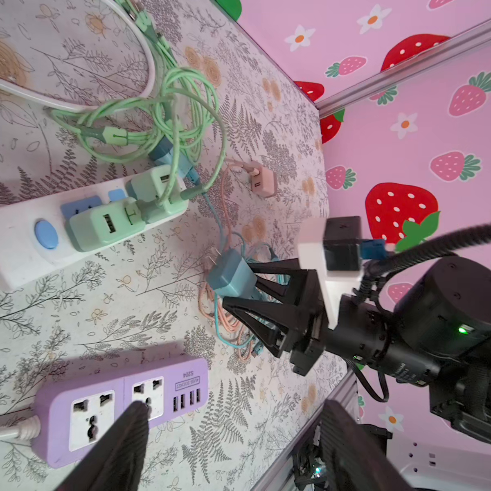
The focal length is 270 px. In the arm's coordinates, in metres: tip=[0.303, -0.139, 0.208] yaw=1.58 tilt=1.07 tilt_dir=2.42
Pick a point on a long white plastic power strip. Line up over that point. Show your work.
Long white plastic power strip: pixel (12, 238)
Spot straight below the gripper: (47, 364)
Gap right in the picture ≈ -0.042 m
Gap up in the picture ≈ 0.080 m
Picture right, in the arm's axes = (cos(yaw), sin(yaw)) = (cos(1.58), sin(1.58)) = (-0.009, 1.000)
Picture up, in the arm's axes = (-sin(yaw), cos(yaw)) = (-1.000, -0.009)
Move = gap right · picture right + gap up · picture up = -0.042 · (-0.009, 1.000) + 0.080 · (-1.000, -0.009) = (-0.080, -0.043) m
Goal = tip + move = (0.303, -0.139) + (-0.080, -0.043) = (0.223, -0.182) m
Distance to move = √((-0.080)² + (-0.043)²) = 0.091 m
Lined up before the move (within 0.02 m)? 0.091 ≥ 0.02, so no
